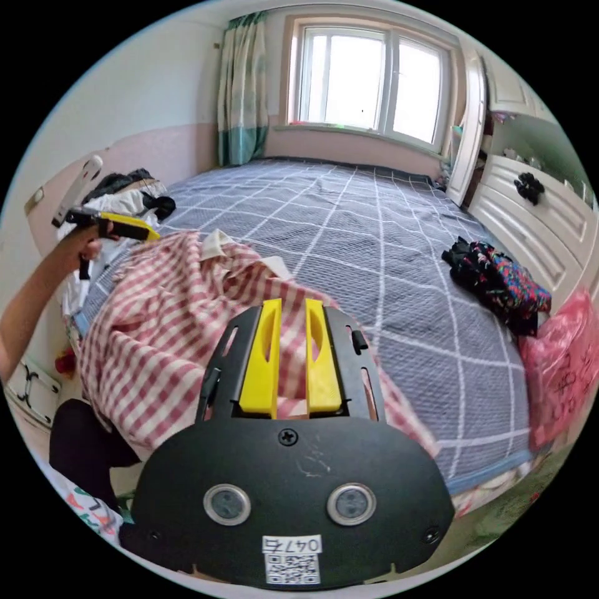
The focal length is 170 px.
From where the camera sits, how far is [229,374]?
68 millimetres

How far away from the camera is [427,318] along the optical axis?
267mm

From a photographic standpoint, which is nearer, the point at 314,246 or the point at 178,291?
the point at 178,291

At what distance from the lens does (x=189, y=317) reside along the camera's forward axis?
0.234 metres

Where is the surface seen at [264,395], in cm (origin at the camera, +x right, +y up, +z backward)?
(-1.5, -3.7, -6.3)

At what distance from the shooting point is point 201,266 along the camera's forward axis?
303mm

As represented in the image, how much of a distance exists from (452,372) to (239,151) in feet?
6.254

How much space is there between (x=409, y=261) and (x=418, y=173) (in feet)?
4.837

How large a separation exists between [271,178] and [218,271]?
0.854 m

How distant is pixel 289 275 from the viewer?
0.316 m

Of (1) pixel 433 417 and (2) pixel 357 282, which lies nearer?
(1) pixel 433 417

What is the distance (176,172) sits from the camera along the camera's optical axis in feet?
3.205

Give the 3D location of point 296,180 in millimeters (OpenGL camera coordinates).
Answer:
(-30, 668, -824)

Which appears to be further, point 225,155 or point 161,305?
point 225,155

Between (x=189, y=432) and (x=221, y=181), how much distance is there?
3.871 ft

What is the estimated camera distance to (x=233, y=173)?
997 mm

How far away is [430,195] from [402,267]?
3.944ft

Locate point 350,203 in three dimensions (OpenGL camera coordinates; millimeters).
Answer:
(197, 396, -619)

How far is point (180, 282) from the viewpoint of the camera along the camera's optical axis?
28.2cm

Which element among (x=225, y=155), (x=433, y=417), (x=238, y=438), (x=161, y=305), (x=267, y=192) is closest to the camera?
(x=238, y=438)

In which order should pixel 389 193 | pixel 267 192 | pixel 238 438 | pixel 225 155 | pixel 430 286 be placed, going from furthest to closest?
pixel 225 155 > pixel 389 193 > pixel 267 192 > pixel 430 286 > pixel 238 438

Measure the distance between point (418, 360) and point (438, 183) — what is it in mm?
1663

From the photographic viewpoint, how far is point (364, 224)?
49.2 centimetres
